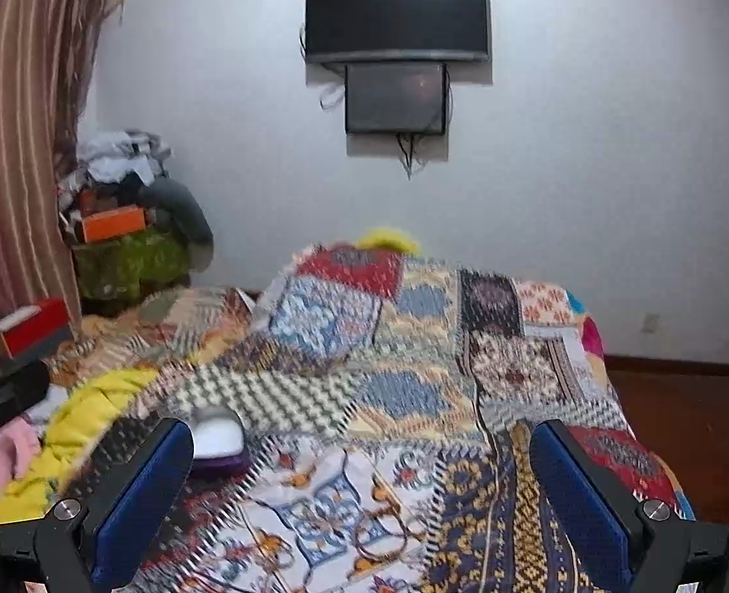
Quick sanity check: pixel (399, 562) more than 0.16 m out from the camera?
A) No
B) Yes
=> B)
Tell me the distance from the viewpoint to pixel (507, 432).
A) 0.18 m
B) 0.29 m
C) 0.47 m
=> C)
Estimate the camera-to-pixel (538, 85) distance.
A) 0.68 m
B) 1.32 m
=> B)
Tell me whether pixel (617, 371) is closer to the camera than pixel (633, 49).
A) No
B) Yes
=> A)
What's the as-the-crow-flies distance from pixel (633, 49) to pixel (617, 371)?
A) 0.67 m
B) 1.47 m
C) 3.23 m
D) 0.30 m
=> B)
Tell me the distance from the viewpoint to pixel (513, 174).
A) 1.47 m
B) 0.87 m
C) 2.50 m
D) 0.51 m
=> A)
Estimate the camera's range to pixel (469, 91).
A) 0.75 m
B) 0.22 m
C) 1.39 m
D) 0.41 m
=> C)
